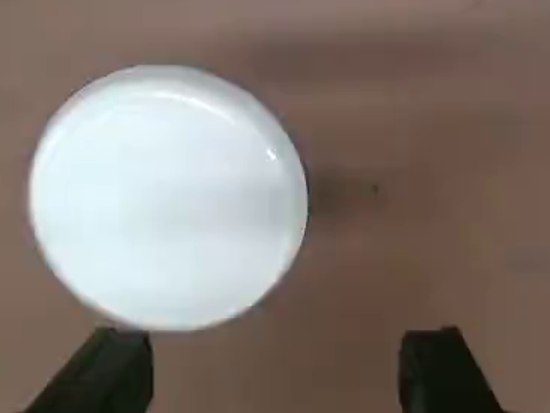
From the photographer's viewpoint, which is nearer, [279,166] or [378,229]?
[279,166]

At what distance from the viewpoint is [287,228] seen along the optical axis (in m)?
0.383

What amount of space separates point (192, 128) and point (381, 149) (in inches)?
4.82

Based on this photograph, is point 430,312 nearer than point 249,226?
No

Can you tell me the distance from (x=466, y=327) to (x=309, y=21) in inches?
9.62

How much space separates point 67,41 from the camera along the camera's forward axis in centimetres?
36.6

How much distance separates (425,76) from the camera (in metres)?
0.357

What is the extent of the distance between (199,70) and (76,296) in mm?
172

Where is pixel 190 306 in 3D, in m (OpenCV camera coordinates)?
(-0.056, 0.067, 0.405)

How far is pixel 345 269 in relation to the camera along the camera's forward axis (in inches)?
16.19

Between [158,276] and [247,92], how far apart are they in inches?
5.27

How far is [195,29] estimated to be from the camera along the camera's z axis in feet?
1.170

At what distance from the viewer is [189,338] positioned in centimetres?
44.1

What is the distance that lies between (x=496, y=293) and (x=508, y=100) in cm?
13.9

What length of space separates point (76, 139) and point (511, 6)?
10.95 inches

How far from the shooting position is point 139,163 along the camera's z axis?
362 mm

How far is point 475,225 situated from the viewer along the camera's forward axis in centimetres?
39.2

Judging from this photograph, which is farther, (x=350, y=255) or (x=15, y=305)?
(x=15, y=305)

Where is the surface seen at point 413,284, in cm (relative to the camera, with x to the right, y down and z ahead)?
(9.8, 5.4, 41.2)

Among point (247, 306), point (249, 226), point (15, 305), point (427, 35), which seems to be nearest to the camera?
point (427, 35)

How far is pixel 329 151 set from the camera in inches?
14.95

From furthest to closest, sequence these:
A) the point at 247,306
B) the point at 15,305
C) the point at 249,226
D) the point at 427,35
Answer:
the point at 15,305 → the point at 247,306 → the point at 249,226 → the point at 427,35

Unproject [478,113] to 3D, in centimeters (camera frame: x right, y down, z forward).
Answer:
(13.1, -5.9, 36.3)
